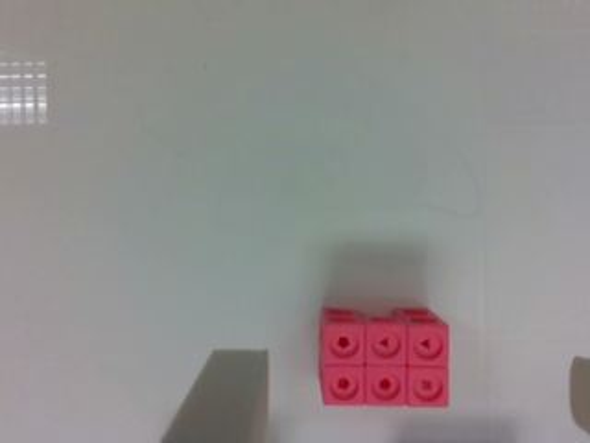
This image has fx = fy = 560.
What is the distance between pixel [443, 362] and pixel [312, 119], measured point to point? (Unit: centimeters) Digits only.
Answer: 13.9
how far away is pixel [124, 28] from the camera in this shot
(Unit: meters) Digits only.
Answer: 0.298
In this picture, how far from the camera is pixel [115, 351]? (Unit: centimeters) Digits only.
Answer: 30.3
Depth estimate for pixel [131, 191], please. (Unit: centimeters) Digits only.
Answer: 30.1
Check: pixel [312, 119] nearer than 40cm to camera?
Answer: yep
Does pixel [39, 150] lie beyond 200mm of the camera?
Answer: yep
